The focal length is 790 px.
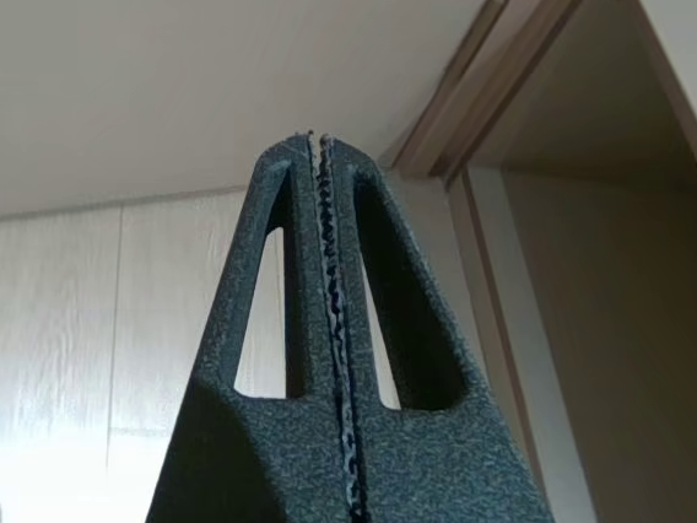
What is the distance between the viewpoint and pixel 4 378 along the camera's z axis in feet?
2.534

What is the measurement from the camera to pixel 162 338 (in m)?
0.848

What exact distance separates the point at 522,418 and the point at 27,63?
630 mm

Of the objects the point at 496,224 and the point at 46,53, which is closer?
the point at 46,53

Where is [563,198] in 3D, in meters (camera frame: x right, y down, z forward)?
(0.272, -0.083, 1.064)

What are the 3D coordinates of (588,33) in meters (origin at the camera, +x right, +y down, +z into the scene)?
(0.245, -0.237, 0.848)

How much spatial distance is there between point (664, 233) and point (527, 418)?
35.4cm

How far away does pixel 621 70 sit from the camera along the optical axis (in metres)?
0.909

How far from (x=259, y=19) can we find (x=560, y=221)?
0.500 metres

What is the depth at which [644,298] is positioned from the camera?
3.413 ft

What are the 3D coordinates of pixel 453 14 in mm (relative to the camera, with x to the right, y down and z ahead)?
(107, -258, 833)

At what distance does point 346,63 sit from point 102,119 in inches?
10.44

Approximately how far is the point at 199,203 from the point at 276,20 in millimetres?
282

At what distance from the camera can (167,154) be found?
87.5 cm

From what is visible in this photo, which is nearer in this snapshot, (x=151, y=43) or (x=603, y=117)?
(x=151, y=43)

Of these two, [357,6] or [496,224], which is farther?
[496,224]

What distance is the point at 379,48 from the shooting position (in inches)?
33.13

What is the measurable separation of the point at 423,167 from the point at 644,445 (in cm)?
41.5

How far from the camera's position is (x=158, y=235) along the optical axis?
0.910 m

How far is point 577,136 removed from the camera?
1.017 meters

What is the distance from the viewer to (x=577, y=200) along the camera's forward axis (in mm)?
1071
